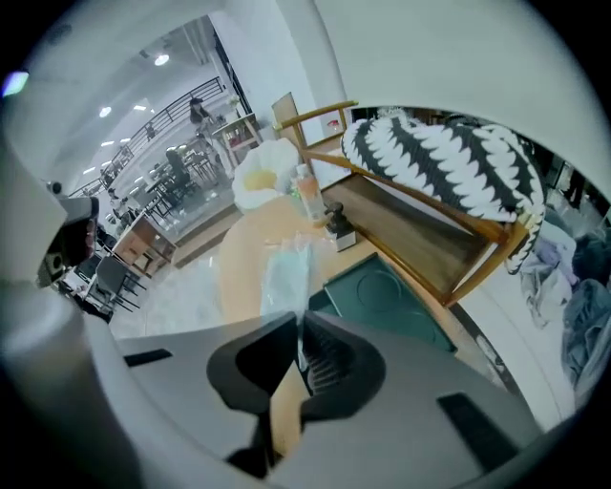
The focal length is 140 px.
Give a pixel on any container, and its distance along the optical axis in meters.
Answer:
(388, 297), 0.241 metres
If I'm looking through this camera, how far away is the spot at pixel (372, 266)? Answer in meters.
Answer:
around 0.291 metres
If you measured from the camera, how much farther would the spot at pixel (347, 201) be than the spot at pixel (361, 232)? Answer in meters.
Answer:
around 0.155 metres
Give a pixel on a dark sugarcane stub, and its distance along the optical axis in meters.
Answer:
no dark sugarcane stub in this image
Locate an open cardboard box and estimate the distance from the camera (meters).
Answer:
not visible
